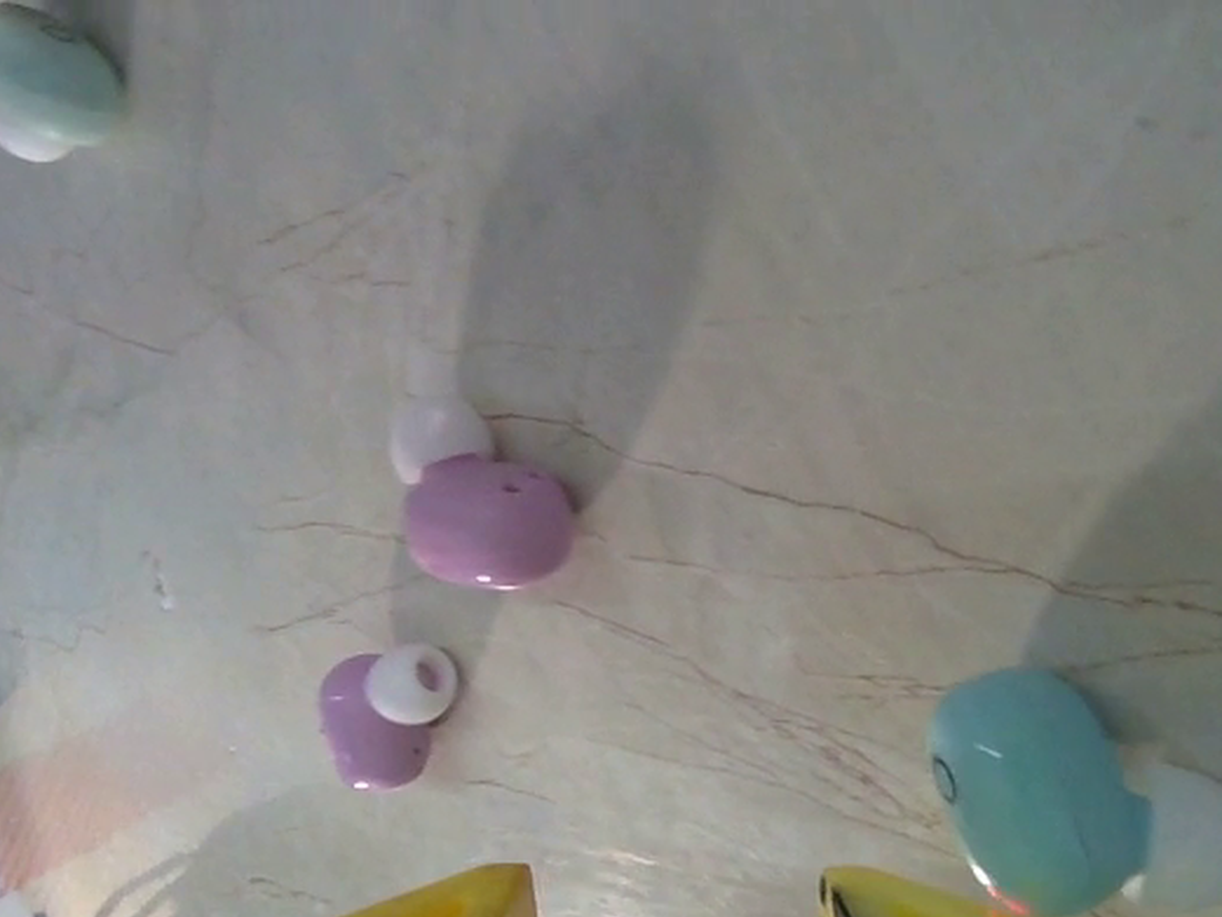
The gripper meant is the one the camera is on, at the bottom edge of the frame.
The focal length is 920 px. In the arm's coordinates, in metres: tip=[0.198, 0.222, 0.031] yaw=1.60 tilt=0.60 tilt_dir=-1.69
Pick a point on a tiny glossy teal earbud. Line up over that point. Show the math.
Tiny glossy teal earbud: at (1056, 831)
Where the gripper would land: (780, 802)
Error right in the picture: about 0.031 m
Error up in the picture: about 0.015 m (measured in the arm's xy plane; from this camera angle, the point appears below the landing spot)
Picture right, in the arm's axes = (cos(yaw), sin(yaw)) = (cos(1.60), sin(1.60)) = (-0.029, 1.000)
Picture up, in the arm's axes = (-sin(yaw), cos(yaw)) = (-1.000, -0.029)
Move = error right * picture right + error up * picture up = 0.031 * (-0.029, 1.000) + 0.015 * (-1.000, -0.029) = (-0.016, 0.031) m
New position = tip + move = (0.198, 0.222) + (-0.016, 0.031) = (0.182, 0.253) m
Distance to move = sqrt((-0.016)^2 + 0.031^2) = 0.035 m
Already lined up (within 0.02 m)? 0.035 >= 0.02, so no
